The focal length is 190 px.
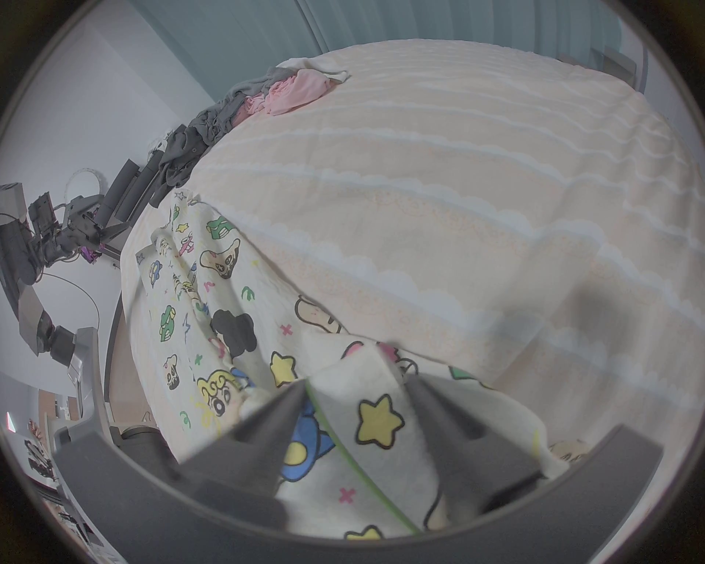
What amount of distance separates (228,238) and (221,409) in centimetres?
16.3

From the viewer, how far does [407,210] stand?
5.17 inches

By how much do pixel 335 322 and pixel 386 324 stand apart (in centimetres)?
3.3

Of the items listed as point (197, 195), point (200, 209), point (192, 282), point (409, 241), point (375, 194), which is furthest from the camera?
point (197, 195)

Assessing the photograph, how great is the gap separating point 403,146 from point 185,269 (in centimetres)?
27.7

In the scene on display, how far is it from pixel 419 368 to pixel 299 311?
0.081 meters

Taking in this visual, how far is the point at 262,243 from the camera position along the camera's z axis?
168 mm

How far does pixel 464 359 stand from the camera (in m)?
0.088

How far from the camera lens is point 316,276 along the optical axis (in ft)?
0.452

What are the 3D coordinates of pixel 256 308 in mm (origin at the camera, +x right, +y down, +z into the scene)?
(-71, 19, 130)

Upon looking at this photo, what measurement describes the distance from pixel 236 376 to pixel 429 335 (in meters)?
0.120

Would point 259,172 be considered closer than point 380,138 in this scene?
No

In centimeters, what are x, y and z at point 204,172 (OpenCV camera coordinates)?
(-34.0, -25.2, 33.1)

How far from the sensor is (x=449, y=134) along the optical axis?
14.6 centimetres

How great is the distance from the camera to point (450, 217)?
11.9 cm

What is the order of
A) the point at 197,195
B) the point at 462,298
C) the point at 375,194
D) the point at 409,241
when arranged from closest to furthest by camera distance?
the point at 462,298 → the point at 409,241 → the point at 375,194 → the point at 197,195

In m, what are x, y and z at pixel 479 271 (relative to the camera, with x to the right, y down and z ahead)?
(0.078, -0.006, 0.102)

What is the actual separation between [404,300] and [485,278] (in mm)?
52

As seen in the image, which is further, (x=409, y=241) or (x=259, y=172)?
(x=259, y=172)

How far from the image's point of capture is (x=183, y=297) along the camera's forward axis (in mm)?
140

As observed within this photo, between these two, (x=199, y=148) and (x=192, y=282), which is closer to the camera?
(x=192, y=282)

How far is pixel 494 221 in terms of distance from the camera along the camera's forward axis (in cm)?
10.8

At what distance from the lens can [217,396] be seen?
0.093 metres
